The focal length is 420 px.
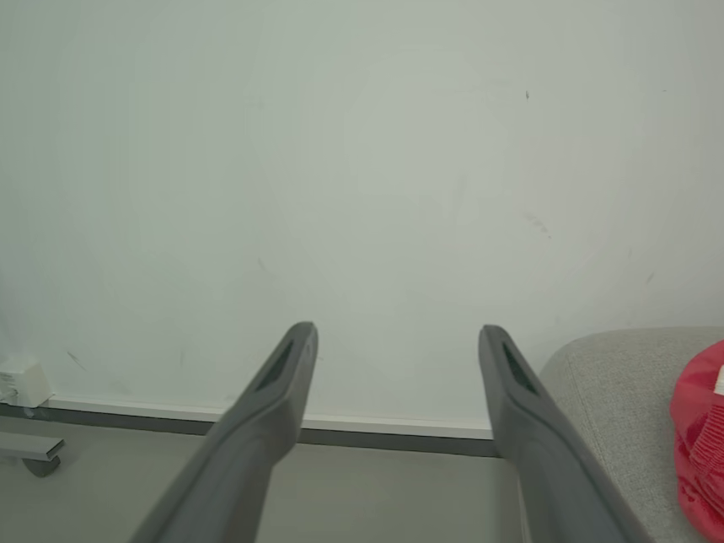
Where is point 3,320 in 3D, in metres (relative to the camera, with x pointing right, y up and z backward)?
(-0.747, -0.104, -0.899)

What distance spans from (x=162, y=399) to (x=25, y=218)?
16.22 inches

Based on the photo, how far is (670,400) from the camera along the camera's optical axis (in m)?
0.31

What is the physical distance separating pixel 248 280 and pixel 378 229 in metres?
0.25

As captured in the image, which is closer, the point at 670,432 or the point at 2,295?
the point at 670,432

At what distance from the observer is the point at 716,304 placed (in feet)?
1.72

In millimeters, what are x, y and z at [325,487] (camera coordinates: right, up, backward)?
(-66, -381, -699)

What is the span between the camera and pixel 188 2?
0.59m

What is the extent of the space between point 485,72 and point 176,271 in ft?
1.90

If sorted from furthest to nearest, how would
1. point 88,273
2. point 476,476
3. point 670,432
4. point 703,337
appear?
1. point 88,273
2. point 476,476
3. point 703,337
4. point 670,432

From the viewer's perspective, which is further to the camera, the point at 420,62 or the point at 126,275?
the point at 126,275

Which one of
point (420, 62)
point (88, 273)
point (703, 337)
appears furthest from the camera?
point (88, 273)

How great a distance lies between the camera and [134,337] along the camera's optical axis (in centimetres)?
82.3

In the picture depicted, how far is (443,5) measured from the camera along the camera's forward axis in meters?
0.51

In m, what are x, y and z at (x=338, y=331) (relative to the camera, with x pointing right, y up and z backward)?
(-0.041, -0.104, -0.704)

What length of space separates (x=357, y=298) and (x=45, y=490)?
699mm

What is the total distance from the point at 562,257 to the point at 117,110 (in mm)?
693

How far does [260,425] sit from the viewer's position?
0.08m

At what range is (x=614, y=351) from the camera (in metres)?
0.40

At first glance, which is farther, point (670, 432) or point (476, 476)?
point (476, 476)

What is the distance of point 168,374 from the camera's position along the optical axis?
83.8 centimetres

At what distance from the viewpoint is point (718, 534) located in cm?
19.1

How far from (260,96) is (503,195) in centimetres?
36.2
